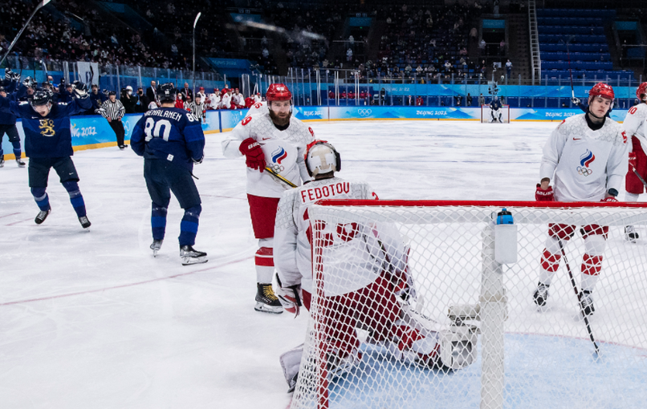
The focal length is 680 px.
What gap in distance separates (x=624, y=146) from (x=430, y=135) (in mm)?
15019

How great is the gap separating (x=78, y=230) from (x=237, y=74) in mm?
25913

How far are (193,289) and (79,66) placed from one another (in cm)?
1309

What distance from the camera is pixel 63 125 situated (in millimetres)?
6772

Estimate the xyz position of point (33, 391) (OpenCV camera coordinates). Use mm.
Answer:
(-1313, 853, 3182)

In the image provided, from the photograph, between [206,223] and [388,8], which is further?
[388,8]

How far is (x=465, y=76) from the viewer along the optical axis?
1111 inches

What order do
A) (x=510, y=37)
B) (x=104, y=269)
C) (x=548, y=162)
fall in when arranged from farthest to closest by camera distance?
(x=510, y=37), (x=104, y=269), (x=548, y=162)

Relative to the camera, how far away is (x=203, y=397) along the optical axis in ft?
10.00

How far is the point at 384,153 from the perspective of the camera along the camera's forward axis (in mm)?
13730

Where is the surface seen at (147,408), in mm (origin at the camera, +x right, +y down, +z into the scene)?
(-748, 872, 2949)

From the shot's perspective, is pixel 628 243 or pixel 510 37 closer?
pixel 628 243

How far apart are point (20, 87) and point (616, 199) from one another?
1040 cm

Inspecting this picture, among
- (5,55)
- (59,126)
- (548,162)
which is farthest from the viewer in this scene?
(5,55)

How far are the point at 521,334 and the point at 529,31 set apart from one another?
111 ft

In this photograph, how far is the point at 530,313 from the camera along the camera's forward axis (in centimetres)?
378

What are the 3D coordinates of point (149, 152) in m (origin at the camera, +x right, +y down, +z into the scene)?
(-1.33, -0.39, 5.41)

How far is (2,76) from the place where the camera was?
1553 centimetres

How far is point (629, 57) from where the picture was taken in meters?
33.3

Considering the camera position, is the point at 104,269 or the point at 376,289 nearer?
the point at 376,289

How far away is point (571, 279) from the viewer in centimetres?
335

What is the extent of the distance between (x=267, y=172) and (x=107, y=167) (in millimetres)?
8974

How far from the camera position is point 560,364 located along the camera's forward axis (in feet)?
10.3
